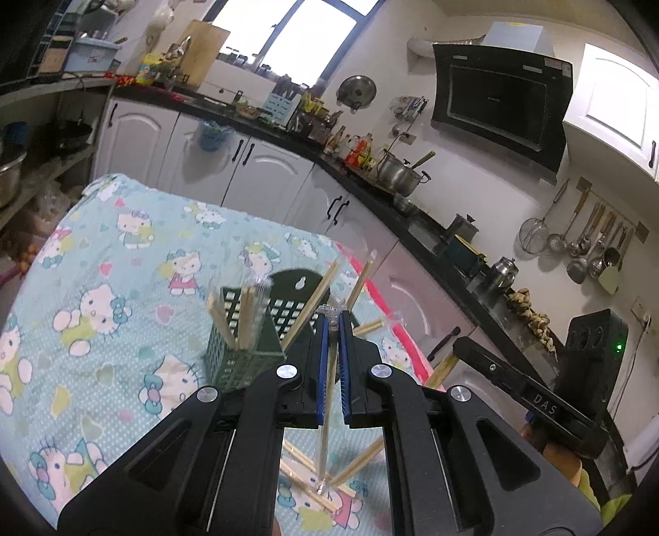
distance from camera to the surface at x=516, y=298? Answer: 74.8cm
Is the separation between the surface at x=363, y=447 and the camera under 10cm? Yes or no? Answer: no
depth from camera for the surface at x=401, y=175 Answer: 118.0cm
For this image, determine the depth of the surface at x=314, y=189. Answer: 133.7cm
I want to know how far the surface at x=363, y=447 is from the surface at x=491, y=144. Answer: 146.4cm
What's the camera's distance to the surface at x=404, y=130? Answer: 160.7cm
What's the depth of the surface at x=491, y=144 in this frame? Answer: 106.8cm
